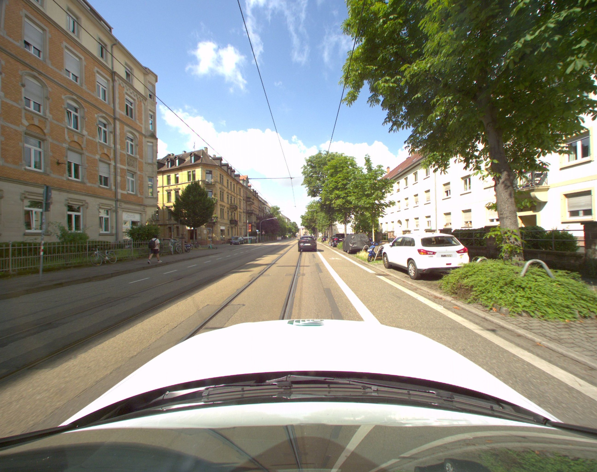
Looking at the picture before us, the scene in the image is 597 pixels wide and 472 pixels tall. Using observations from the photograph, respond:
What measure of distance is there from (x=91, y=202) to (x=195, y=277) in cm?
1688

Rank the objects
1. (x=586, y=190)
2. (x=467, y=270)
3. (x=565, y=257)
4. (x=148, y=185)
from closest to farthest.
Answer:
(x=467, y=270)
(x=565, y=257)
(x=586, y=190)
(x=148, y=185)

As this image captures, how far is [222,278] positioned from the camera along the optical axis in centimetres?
815

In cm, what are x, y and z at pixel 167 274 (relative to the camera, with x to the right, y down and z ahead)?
(-580, 169, 958)

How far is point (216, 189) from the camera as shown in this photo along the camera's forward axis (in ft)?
145

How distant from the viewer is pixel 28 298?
6.40 m

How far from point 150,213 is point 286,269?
22.1 m

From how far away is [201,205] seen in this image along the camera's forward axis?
28451mm

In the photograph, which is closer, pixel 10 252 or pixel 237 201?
pixel 10 252

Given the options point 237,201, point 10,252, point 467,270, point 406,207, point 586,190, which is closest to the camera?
point 467,270

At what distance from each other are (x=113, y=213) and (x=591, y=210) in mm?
33107

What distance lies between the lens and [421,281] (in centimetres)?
738

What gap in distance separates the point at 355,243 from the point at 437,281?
37.0 ft

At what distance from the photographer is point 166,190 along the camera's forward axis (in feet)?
152

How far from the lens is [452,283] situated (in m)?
5.83

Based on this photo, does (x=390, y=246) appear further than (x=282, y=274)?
Yes

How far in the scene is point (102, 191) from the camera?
761 inches

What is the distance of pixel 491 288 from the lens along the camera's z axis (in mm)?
4807

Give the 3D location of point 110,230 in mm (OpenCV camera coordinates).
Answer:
(-17359, -350, 20217)

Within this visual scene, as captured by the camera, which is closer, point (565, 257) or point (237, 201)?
point (565, 257)

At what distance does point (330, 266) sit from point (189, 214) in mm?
23324

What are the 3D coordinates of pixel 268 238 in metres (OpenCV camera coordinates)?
(-10.60, 1.30, 69.59)

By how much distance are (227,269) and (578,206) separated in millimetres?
18670
